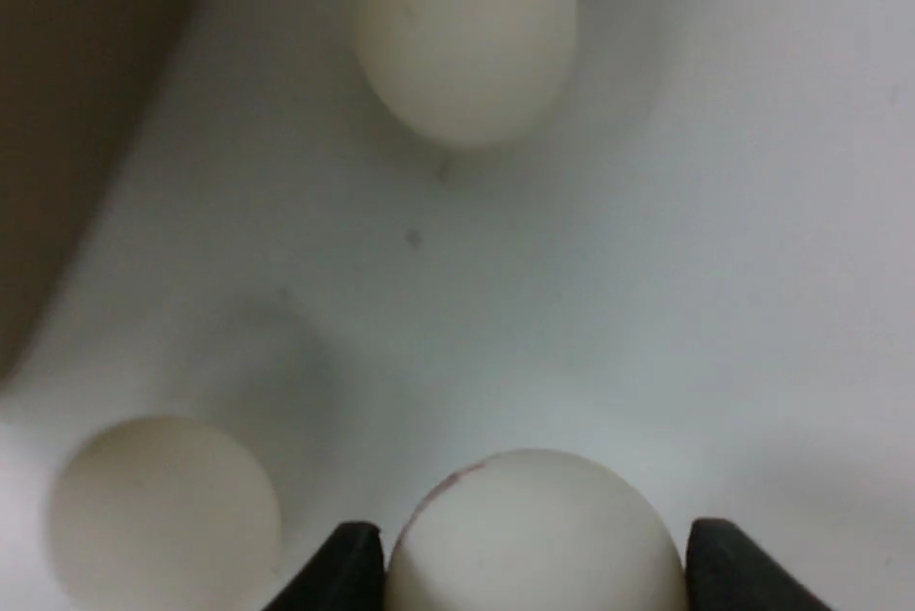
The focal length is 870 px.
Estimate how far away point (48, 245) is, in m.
0.162
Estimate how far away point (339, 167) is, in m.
0.178
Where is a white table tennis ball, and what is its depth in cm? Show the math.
Position in the image: (534, 607)
Edge pixels: (389, 571), (682, 571)
Size in pixels = 682 - 389 = 293 px
Physical size ≈ 3.7 cm
Distance from the camera = focal length · physical size / size in pixels = 870 · 3.7 / 293 = 11.0 cm
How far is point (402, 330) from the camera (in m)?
0.177
